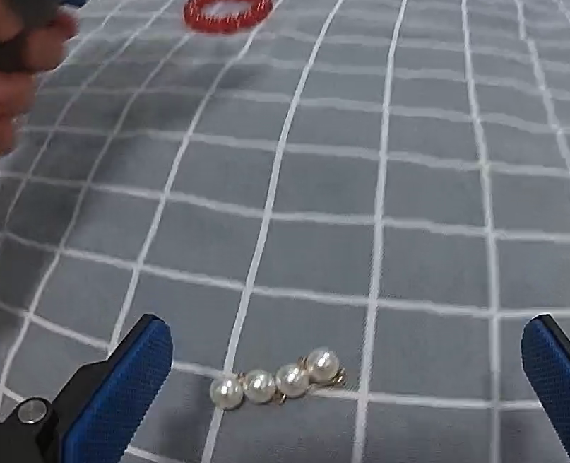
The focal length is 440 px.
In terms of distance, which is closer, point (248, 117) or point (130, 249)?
point (130, 249)

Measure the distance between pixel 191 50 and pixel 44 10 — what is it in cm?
13.8

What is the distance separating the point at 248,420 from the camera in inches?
5.62

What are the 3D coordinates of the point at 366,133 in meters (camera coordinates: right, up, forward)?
(0.041, 0.049, 0.213)

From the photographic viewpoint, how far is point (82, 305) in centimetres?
17.6

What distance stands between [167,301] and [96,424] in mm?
98

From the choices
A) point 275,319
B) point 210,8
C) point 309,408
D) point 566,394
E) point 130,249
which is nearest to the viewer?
point 566,394

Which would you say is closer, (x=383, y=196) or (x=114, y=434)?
(x=114, y=434)

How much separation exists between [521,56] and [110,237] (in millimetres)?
277

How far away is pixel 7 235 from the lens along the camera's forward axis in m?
0.204

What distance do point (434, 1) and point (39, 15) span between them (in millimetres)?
294

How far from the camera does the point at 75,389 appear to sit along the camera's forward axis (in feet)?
0.269

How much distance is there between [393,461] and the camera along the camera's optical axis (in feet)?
0.427

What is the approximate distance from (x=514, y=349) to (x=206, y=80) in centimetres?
21.9

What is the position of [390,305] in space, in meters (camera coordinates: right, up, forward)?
(0.040, -0.029, 0.163)

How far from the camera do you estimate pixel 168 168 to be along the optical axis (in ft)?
0.693

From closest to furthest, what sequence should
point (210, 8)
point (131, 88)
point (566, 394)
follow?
point (566, 394) → point (131, 88) → point (210, 8)

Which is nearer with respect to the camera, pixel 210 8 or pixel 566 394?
pixel 566 394

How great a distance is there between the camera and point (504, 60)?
244 mm

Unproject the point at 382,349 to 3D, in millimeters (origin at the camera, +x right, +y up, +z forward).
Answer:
(35, -44, 153)

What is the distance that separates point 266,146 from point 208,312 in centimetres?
8.9

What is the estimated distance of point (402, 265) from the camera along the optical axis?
0.561ft

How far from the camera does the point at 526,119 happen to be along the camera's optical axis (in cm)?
21.0
